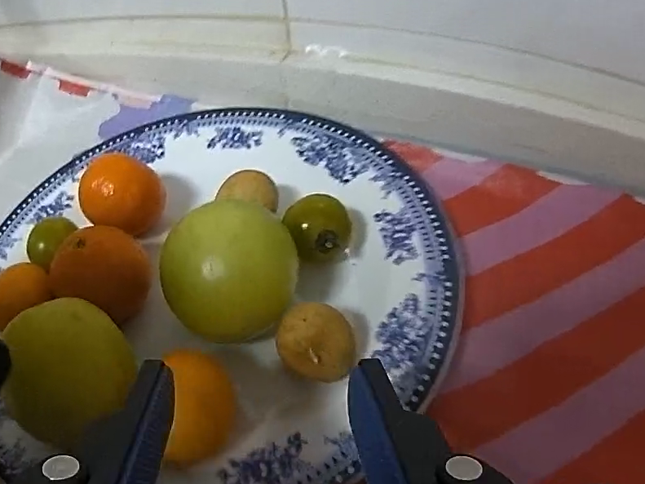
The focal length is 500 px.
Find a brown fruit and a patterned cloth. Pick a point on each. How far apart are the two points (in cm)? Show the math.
Brown fruit: pixel (316, 342), depth ≈ 15.5 cm
Patterned cloth: pixel (581, 295), depth ≈ 17.4 cm
Gap across the image ≈ 11.3 cm
Depth gap = 17.4 - 15.5 = 1.9 cm
Total distance = √(gap across the image² + depth gap²) = √(11.3² + 1.9²) = 11.5 cm
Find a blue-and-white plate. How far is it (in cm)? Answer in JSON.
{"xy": [425, 264], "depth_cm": 18.3}
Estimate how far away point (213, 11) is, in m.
0.26
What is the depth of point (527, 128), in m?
0.20
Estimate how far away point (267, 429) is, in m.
0.15
